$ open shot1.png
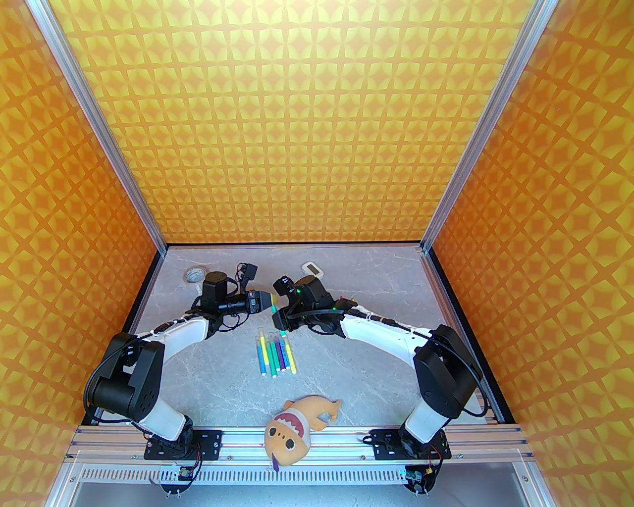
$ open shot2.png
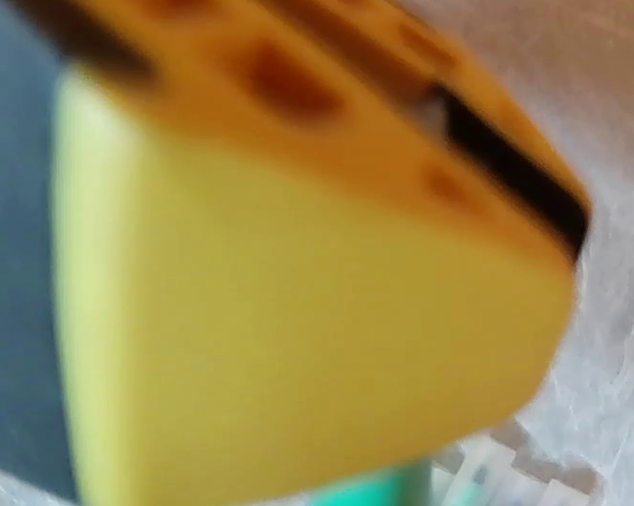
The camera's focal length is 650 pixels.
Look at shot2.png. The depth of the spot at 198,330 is 3.7 centimetres.
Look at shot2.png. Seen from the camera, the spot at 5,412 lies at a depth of 4.7 centimetres.
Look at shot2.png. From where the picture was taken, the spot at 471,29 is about 27.9 centimetres away.
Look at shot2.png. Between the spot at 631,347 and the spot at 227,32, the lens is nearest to the spot at 227,32.
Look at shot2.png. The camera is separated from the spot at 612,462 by 19.3 centimetres.
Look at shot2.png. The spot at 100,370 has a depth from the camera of 3.8 centimetres.
